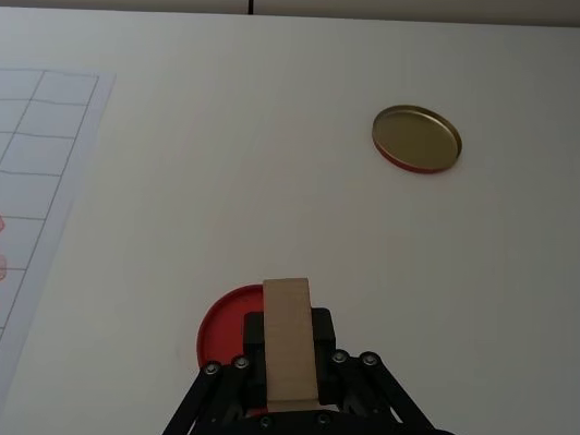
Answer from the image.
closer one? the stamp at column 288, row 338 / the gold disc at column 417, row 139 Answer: The stamp
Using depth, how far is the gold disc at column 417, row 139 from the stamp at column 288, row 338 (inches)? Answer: 8.4 inches
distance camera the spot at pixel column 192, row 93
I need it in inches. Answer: 12.7 inches
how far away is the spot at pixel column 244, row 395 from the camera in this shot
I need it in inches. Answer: 6.1 inches
